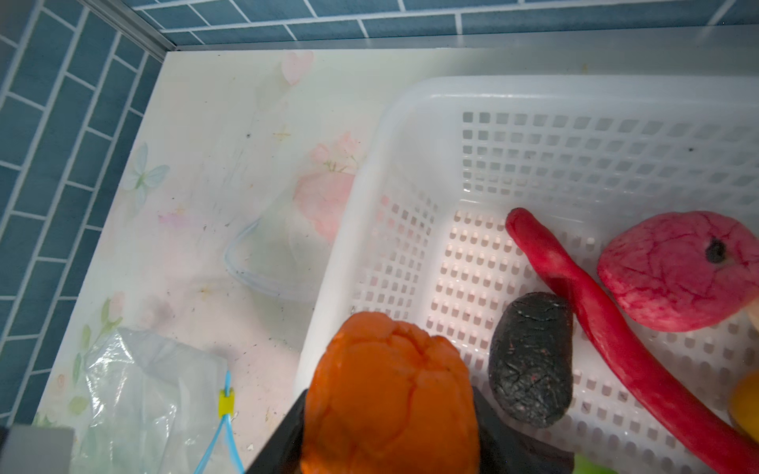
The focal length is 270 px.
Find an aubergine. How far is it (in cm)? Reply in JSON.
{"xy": [531, 351], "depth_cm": 16.6}
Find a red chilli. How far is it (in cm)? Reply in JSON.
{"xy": [697, 427], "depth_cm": 15.4}
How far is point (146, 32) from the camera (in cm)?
48.1
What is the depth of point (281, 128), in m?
0.357
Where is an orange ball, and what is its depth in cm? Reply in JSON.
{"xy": [391, 418], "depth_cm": 6.7}
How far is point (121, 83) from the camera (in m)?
0.484
